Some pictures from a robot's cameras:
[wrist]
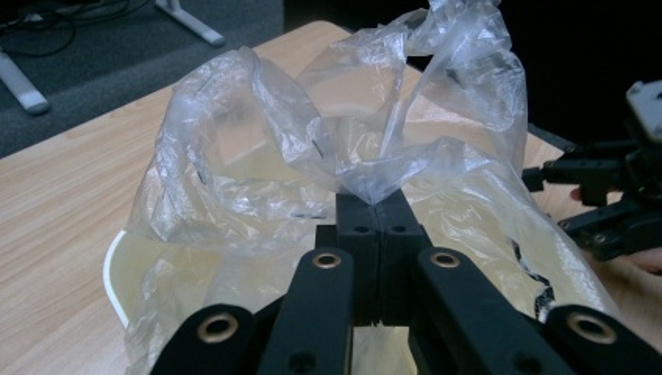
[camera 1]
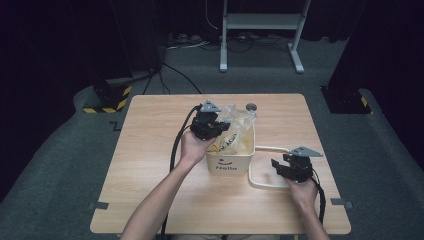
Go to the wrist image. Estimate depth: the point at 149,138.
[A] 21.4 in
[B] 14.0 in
B

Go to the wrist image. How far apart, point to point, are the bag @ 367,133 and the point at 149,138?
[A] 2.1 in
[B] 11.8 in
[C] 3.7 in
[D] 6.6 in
B

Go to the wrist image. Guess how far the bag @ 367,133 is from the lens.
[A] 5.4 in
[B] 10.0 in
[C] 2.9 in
A

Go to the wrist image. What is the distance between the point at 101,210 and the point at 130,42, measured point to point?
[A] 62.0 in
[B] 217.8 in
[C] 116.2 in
A

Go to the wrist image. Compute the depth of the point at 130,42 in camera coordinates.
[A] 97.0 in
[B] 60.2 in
B

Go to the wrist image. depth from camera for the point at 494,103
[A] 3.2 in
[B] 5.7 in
B

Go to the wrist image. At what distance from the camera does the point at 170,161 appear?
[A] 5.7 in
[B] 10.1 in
A

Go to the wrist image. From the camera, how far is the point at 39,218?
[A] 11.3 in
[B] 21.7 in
A

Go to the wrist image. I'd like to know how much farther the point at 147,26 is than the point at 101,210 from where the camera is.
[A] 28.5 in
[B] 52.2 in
B

